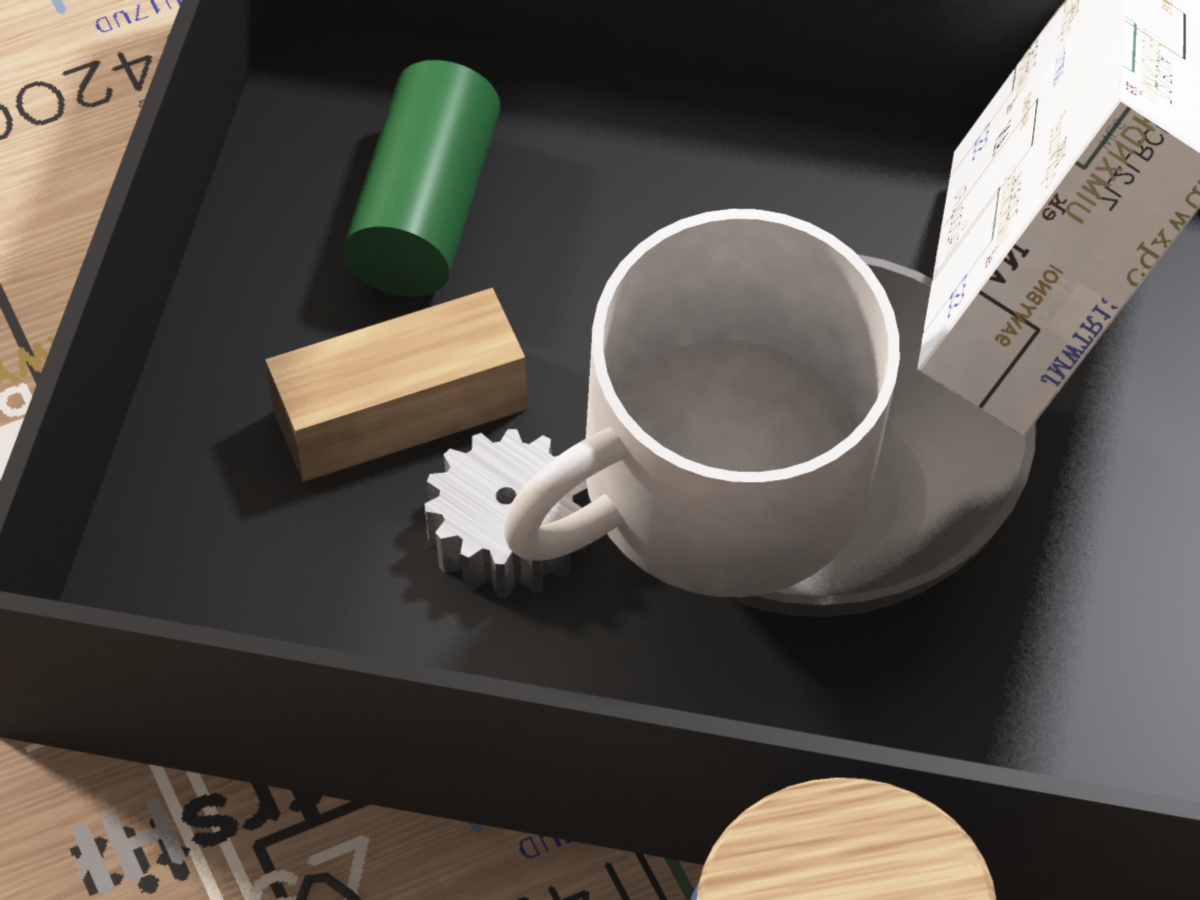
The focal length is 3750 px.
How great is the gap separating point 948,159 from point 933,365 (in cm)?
19.6

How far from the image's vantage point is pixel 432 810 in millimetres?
1107

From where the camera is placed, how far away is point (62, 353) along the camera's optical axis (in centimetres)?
111.8

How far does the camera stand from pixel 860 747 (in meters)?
1.03

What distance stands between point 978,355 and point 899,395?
116mm

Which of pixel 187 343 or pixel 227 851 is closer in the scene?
pixel 227 851

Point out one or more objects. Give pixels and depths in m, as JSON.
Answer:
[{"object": "gear", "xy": [483, 507], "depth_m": 1.147}, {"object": "cylinder", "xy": [422, 179], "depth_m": 1.202}]

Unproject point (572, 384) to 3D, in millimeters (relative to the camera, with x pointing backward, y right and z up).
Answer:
(-1196, -9, 21)

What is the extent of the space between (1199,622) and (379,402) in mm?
260

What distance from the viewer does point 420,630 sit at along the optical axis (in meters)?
1.14

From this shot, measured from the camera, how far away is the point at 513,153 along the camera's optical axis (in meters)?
1.25

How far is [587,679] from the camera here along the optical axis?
113.2 centimetres

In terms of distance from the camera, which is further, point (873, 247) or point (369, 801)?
point (873, 247)

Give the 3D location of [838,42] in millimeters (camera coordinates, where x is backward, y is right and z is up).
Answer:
(-1240, 79, 135)

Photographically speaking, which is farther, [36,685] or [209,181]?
[209,181]

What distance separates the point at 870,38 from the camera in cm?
123.5

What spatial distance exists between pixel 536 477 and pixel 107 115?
300mm

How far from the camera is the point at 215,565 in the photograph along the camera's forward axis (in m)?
1.16
